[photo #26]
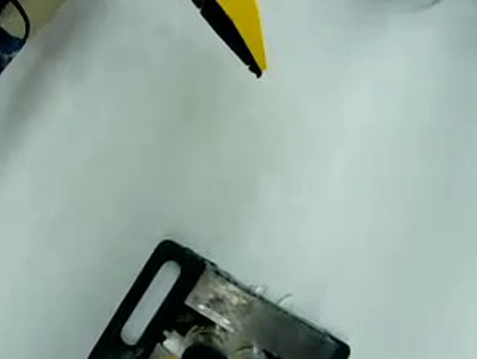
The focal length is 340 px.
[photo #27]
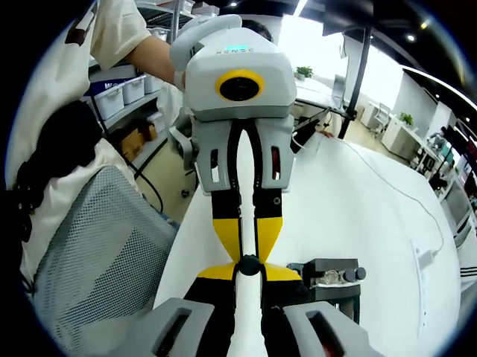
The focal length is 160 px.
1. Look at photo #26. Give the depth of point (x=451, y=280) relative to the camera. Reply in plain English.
It's roughly 20.7 cm from the lens.
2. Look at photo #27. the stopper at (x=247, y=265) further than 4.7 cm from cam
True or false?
true
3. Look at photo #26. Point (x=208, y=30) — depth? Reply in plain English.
The camera is 23.2 cm from point (x=208, y=30).
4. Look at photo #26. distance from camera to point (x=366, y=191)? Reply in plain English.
21.4 cm or so.
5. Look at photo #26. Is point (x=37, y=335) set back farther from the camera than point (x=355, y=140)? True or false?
false
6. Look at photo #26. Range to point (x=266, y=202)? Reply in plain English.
Maybe 20.5 cm.
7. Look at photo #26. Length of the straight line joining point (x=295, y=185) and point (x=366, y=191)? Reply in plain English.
Somewhere around 5.1 cm.
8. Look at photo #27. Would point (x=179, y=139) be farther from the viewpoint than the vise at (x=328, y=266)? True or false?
true
